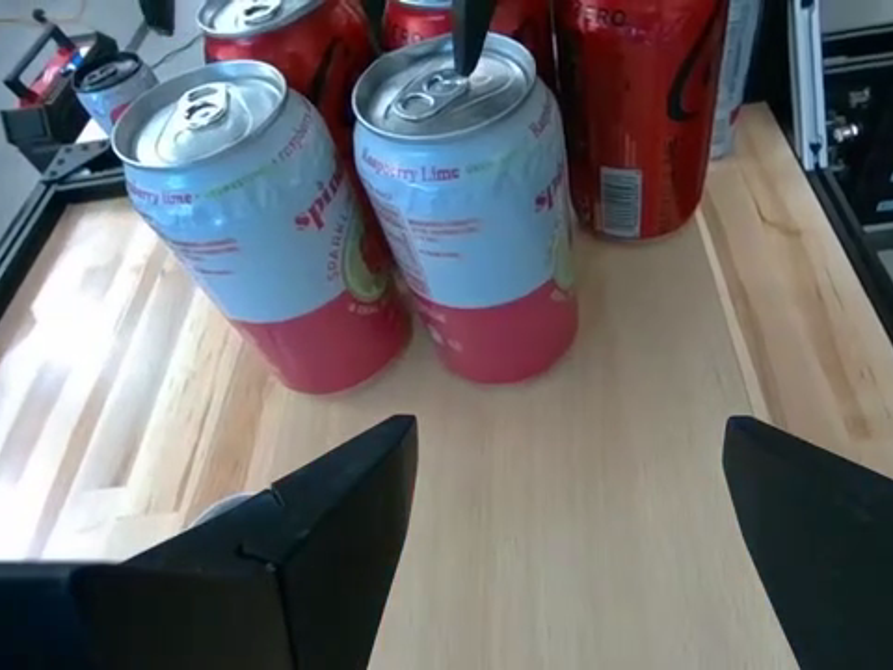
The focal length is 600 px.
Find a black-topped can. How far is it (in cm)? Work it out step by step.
Location: (112, 80)
Opposite edges: (85, 109), (138, 56)
Size in the image = √((138 - 85)² + (109 - 56)²) = 75 px
True size ≈ 5.7 cm
Depth = focal length · true size / size in the image = 600 · 5.7 / 75 = 45.6 cm
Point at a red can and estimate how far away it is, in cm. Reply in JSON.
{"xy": [637, 45], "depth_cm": 20.9}
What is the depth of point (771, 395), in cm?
39.7
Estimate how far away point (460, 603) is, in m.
0.20
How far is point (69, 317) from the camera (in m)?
0.53
